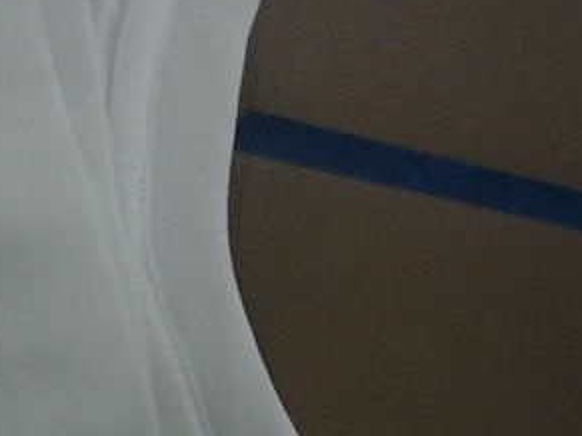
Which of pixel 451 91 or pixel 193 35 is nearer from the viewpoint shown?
pixel 193 35

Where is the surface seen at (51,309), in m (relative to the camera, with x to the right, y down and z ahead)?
(-0.043, 0.016, 0.163)

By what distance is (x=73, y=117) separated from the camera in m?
0.177

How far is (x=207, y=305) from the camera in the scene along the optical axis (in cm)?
18.5

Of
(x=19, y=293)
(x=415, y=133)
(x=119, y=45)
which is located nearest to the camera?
(x=19, y=293)

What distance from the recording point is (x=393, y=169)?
212 millimetres

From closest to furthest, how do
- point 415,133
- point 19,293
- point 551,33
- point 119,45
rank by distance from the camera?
1. point 19,293
2. point 119,45
3. point 415,133
4. point 551,33

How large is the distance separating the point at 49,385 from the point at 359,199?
8.1 centimetres

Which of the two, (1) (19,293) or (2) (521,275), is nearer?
(1) (19,293)

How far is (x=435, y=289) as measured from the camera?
0.210 m

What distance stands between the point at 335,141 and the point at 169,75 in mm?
41

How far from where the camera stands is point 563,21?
0.242 metres

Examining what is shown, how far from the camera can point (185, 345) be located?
181 mm

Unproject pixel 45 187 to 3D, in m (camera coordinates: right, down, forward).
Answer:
(-0.046, -0.006, 0.169)

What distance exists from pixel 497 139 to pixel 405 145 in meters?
0.026

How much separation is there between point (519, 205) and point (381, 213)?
3.8 centimetres

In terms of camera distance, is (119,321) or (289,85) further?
(289,85)

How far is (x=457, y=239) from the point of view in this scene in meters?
0.216

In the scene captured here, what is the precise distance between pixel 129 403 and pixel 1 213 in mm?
41

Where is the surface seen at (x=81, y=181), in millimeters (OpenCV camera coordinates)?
(-40, -7, 173)

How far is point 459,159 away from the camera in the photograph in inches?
8.67

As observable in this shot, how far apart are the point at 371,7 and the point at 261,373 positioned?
0.295 feet

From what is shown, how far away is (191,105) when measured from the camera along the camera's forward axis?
0.631 ft
